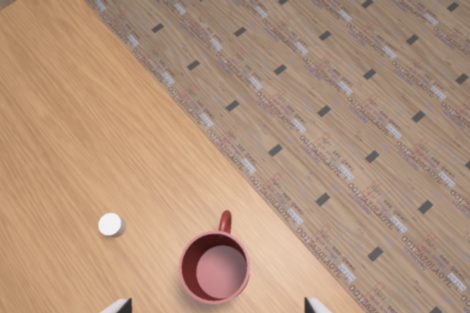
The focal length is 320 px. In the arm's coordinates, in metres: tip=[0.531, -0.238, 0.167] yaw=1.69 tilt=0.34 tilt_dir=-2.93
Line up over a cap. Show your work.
Cap: at (112, 225)
Going straight down, the gripper lands at: (234, 296)
Error right in the picture ≈ -0.184 m
Error up in the picture ≈ 0.099 m
Picture right, in the arm's axes = (cos(yaw), sin(yaw)) = (cos(1.69), sin(1.69)) = (-0.119, 0.993)
Picture up, in the arm's axes = (-sin(yaw), cos(yaw)) = (-0.993, -0.119)
Move = error right × picture right + error up × picture up = -0.184 × (-0.119, 0.993) + 0.099 × (-0.993, -0.119) = (-0.076, -0.194) m
Goal = tip + move = (0.531, -0.238) + (-0.076, -0.194) = (0.455, -0.432) m
Distance to move = √((-0.076)² + (-0.194)²) = 0.208 m
Lined up to begin with (within 0.02 m)? 0.208 ≥ 0.02, so no
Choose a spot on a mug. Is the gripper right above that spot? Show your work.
Mug: at (215, 265)
Going straight down, the gripper lands at: (234, 296)
Error right in the picture ≈ -0.033 m
Error up in the picture ≈ 0.041 m
Picture right, in the arm's axes = (cos(yaw), sin(yaw)) = (cos(1.69), sin(1.69)) = (-0.119, 0.993)
Picture up, in the arm's axes = (-sin(yaw), cos(yaw)) = (-0.993, -0.119)
Move = error right × picture right + error up × picture up = -0.033 × (-0.119, 0.993) + 0.041 × (-0.993, -0.119) = (-0.037, -0.038) m
Goal = tip + move = (0.531, -0.238) + (-0.037, -0.038) = (0.494, -0.276) m
Distance to move = √((-0.037)² + (-0.038)²) = 0.053 m
Lined up (within 0.02 m)? 0.053 ≥ 0.02, so no
